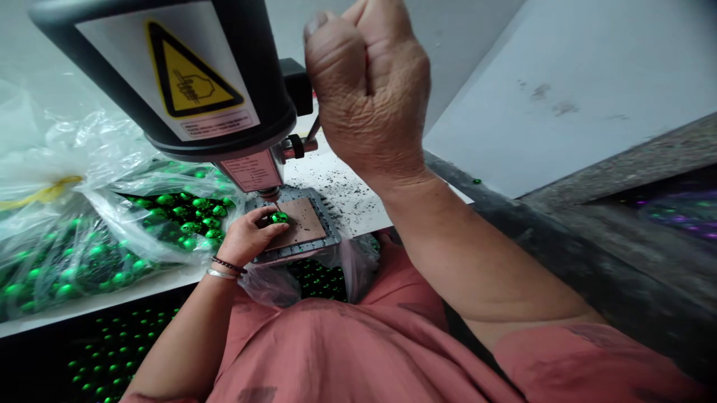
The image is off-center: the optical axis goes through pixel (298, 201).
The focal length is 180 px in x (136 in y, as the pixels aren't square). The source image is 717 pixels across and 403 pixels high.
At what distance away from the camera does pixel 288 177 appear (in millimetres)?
434

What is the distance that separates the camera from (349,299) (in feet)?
1.278

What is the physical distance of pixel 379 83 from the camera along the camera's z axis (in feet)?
0.269

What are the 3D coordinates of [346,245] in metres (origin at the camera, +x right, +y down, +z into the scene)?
(0.090, 0.110, 0.328)

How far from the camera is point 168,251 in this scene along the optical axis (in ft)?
0.873

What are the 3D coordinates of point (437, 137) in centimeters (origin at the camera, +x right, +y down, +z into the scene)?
(97.8, -59.9, 123.5)

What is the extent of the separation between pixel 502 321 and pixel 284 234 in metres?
0.256

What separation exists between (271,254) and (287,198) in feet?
0.488

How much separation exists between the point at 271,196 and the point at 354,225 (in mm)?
207

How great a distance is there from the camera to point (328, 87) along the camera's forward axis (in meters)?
0.080

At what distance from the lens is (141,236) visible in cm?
25.7

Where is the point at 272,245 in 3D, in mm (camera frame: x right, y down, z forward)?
(-46, 101, 303)

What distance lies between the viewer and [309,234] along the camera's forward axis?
0.305 meters

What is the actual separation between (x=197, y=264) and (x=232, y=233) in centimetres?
9.7

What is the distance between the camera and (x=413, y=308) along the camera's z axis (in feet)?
1.130

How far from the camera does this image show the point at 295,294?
40.2 cm

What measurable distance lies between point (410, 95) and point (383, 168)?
4.6cm
